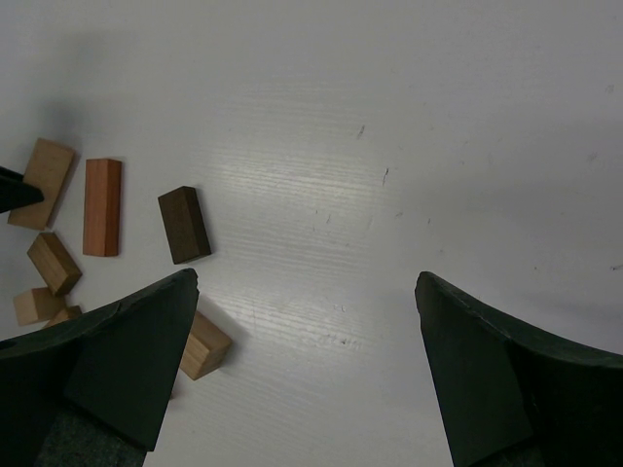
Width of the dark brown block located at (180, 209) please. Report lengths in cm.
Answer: 3.2 cm
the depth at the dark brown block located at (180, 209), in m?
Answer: 0.312 m
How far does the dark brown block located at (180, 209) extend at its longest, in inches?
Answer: 2.3 in
